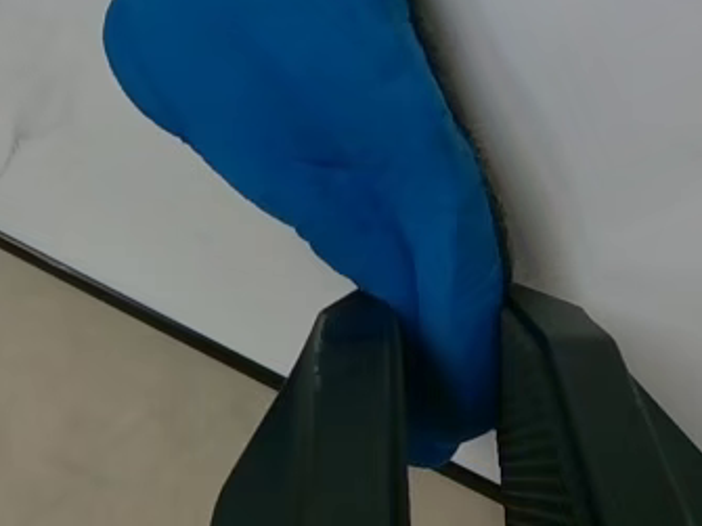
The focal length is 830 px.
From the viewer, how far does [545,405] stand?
0.242ft

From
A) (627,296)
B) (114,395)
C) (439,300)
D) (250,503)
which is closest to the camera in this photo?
(250,503)

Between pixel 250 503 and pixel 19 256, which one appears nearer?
pixel 250 503

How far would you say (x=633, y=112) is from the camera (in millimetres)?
95

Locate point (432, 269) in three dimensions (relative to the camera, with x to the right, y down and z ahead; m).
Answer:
(0.009, 0.001, 0.089)

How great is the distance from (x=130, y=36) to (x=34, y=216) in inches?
2.77

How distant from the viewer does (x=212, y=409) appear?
15.5 cm

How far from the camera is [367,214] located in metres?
0.091

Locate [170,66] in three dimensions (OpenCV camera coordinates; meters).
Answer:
(-0.021, -0.023, 0.095)

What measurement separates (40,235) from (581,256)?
0.336ft

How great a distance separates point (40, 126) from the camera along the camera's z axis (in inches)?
5.49

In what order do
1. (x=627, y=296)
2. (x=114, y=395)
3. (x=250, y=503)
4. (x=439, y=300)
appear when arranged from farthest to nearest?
(x=114, y=395)
(x=627, y=296)
(x=439, y=300)
(x=250, y=503)

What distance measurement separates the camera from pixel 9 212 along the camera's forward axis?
0.517 ft

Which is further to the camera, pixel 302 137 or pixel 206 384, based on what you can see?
pixel 206 384

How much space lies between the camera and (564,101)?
0.097m

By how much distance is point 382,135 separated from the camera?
88mm

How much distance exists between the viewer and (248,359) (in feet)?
0.508

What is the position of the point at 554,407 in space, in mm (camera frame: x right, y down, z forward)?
(18, 13, 73)

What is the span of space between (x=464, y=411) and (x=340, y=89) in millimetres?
38

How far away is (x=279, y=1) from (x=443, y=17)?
0.021 meters

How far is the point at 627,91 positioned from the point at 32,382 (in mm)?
118

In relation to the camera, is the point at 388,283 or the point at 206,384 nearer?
the point at 388,283
